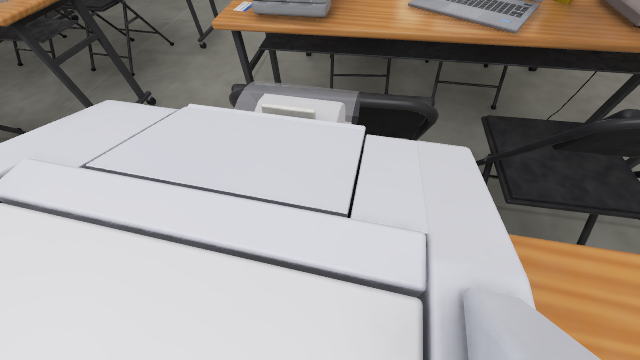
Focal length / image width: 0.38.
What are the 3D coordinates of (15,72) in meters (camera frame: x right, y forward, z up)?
(-2.551, 2.155, 0.901)

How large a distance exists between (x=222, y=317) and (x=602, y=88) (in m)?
2.656

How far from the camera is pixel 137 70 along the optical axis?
2.106 m

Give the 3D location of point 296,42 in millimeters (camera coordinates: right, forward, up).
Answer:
(-102, 1114, 596)

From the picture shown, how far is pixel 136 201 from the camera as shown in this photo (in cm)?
14.2

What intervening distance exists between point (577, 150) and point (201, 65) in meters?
2.356

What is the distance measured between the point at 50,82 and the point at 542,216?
11.235 ft

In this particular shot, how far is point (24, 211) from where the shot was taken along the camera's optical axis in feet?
0.456

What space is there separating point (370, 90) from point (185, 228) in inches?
73.87

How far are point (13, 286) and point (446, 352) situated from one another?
18.6 centimetres

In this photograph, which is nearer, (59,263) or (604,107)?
(59,263)

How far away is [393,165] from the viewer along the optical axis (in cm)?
17.5

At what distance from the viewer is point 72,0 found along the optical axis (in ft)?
4.134

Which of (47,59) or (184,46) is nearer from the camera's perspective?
(47,59)

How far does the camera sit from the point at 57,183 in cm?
15.1

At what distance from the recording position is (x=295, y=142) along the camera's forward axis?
0.640ft

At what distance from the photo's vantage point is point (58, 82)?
2.039 meters

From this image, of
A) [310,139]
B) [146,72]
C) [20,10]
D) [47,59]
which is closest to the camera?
[310,139]

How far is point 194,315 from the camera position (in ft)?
0.346

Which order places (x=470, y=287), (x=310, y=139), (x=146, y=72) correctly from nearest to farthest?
(x=470, y=287)
(x=310, y=139)
(x=146, y=72)

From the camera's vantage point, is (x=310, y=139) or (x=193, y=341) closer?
(x=193, y=341)

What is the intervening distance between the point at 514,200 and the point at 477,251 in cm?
80.7

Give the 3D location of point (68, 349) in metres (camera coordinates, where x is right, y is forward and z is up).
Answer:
(-0.098, 0.100, -0.066)
